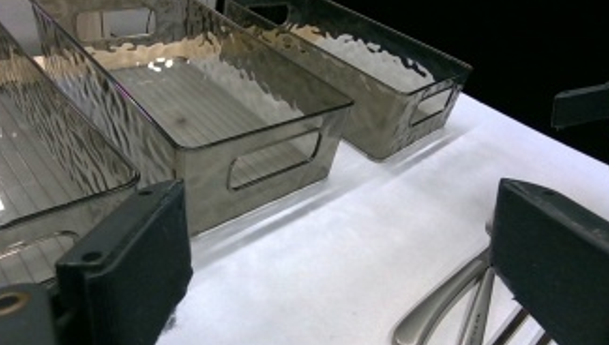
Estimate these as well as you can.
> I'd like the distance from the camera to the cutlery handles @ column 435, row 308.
26.8 cm
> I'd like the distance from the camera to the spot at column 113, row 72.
42.8 cm
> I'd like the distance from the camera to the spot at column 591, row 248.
7.1 cm
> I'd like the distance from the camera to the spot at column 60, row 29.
31.4 cm
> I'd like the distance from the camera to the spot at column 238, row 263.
26.6 cm
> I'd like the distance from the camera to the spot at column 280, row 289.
25.7 cm
